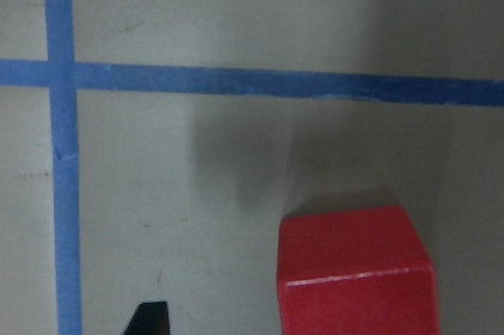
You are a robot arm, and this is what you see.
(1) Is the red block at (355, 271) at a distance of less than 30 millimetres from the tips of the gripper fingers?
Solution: yes
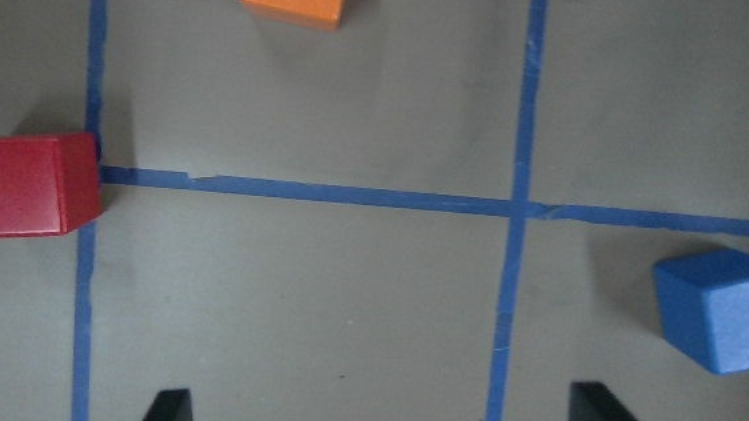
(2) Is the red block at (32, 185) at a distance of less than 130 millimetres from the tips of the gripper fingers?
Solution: no
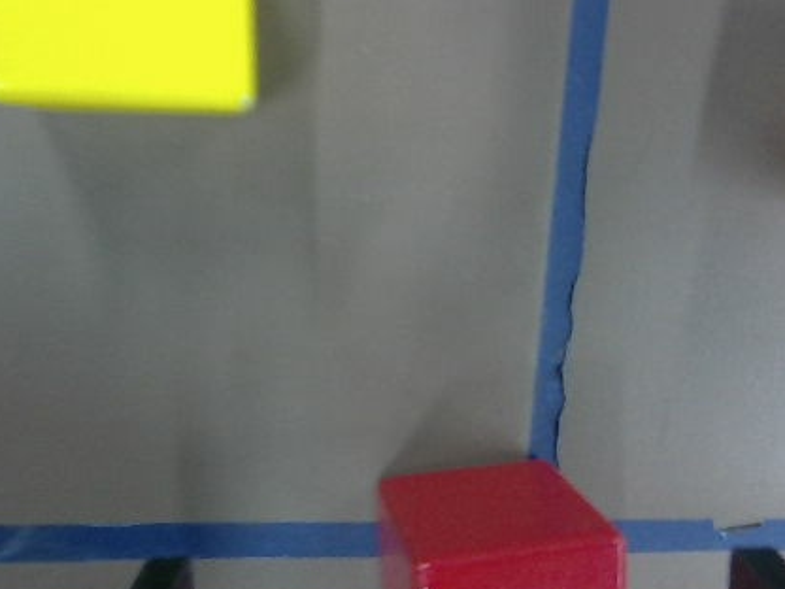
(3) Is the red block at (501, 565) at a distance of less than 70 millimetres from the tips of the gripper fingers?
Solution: yes
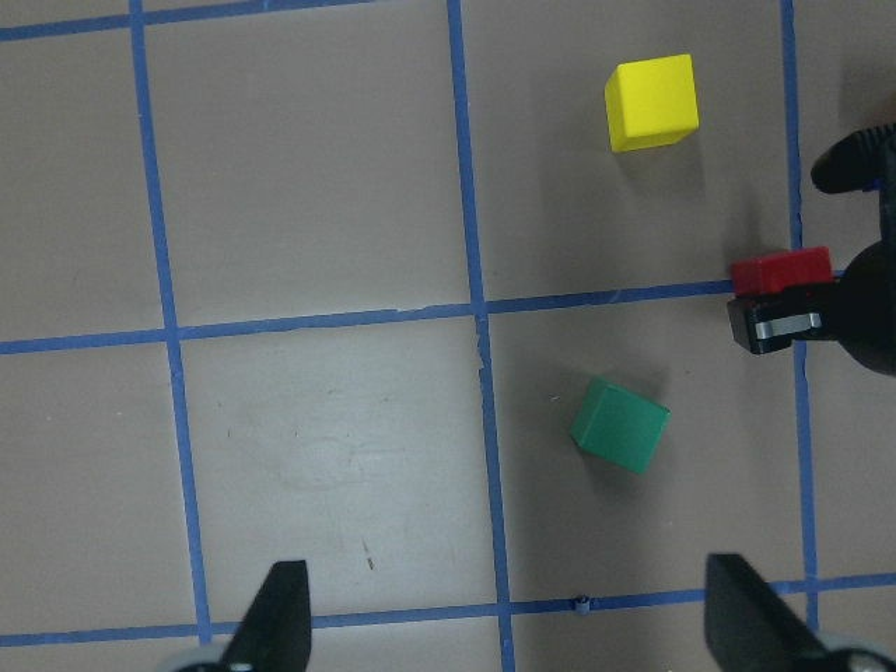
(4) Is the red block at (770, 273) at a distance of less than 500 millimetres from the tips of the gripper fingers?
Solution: yes
